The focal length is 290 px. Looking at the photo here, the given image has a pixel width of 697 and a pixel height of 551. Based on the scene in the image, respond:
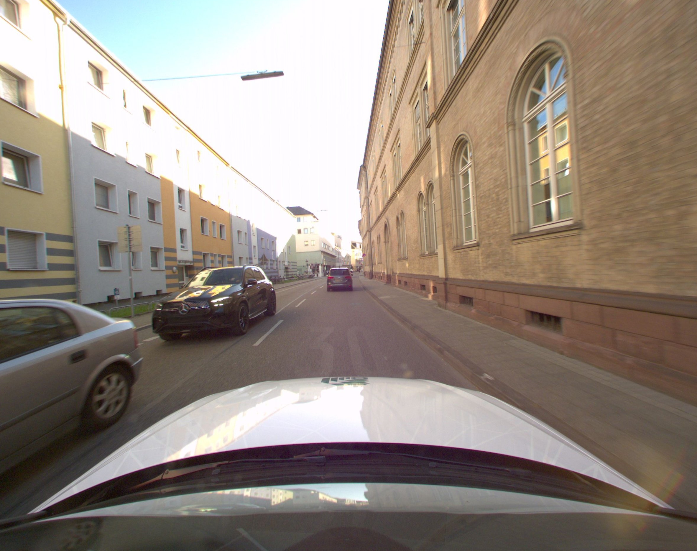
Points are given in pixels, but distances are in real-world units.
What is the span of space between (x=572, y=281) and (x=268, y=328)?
6433mm

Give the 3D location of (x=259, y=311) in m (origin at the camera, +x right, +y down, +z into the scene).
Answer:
(-2.71, 1.08, 8.59)

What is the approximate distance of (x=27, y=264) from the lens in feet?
32.0

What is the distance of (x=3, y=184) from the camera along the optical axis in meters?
8.82

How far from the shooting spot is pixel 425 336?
19.4 ft

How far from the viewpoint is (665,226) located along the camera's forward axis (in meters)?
2.87

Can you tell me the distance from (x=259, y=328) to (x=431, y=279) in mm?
6850

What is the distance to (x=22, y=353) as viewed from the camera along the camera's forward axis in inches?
86.3

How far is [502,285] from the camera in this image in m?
5.84

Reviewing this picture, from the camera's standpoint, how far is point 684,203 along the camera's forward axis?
271cm

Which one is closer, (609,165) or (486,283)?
(609,165)

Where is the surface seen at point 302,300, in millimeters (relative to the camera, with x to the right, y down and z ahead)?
(-2281, 1196, 14213)

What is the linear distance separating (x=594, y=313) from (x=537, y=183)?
2.59 meters

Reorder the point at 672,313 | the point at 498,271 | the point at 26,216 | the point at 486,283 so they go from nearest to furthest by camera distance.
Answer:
1. the point at 672,313
2. the point at 498,271
3. the point at 486,283
4. the point at 26,216

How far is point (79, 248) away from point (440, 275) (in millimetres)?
14343

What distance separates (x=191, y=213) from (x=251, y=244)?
40.3 feet

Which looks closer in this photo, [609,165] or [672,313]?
[672,313]

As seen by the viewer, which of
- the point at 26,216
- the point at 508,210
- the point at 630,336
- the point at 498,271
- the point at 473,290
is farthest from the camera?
the point at 26,216

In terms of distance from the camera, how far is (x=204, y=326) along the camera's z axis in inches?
251

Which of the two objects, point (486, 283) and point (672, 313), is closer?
point (672, 313)

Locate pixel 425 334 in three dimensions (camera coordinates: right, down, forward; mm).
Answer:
(1608, 1209, 6081)

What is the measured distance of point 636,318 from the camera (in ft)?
10.3

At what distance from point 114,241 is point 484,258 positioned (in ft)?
52.0
